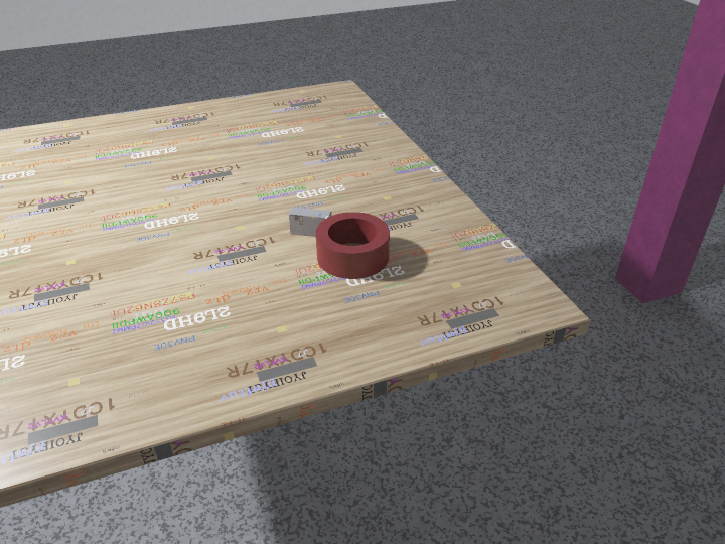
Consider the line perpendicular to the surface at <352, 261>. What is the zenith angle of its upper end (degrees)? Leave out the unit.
90
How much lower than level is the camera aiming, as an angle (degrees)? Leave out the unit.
38
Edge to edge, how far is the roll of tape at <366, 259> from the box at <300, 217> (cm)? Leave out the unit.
0.8
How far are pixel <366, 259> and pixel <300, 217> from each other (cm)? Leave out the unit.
15.5
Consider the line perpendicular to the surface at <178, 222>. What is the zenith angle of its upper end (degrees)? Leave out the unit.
0
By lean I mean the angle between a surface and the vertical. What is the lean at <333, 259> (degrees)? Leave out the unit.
0
